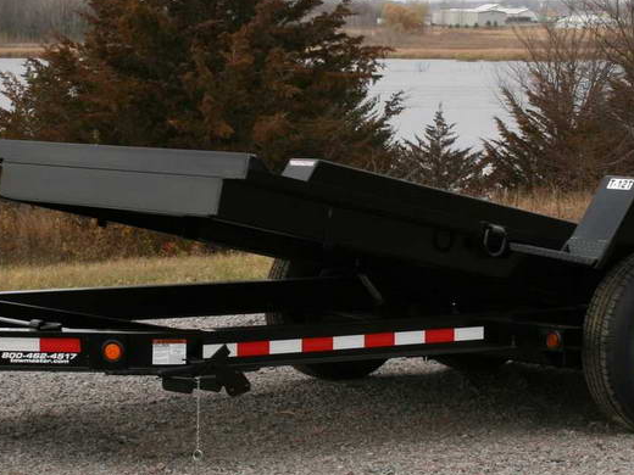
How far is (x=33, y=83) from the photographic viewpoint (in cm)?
3216

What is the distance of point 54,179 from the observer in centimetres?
638

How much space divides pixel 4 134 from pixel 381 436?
25.1 meters

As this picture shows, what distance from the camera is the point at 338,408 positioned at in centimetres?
769

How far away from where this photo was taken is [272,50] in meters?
28.0

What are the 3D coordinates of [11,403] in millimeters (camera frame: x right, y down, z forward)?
(-1469, 803, 7778)

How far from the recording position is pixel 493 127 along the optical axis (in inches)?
2009

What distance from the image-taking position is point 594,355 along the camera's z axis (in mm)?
6789

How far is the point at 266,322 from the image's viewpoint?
856 centimetres

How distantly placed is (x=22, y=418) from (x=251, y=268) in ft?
22.6

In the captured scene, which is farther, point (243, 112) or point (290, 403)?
point (243, 112)

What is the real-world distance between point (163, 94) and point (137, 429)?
69.2 feet

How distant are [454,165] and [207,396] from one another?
89.9ft

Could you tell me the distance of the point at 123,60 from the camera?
28.0 meters

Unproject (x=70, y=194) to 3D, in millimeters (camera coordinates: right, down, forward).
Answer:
(-963, -168, 6332)

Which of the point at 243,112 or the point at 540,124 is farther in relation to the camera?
the point at 540,124

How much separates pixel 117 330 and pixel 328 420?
51.9 inches

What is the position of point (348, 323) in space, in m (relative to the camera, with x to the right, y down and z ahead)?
(0.13, 0.36, 6.67)

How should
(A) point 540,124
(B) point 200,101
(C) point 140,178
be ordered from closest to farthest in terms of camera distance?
1. (C) point 140,178
2. (B) point 200,101
3. (A) point 540,124

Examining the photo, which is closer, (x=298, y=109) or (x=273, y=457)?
(x=273, y=457)

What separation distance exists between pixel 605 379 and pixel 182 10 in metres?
22.9

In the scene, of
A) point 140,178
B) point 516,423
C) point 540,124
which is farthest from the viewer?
point 540,124

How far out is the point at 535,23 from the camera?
139 ft
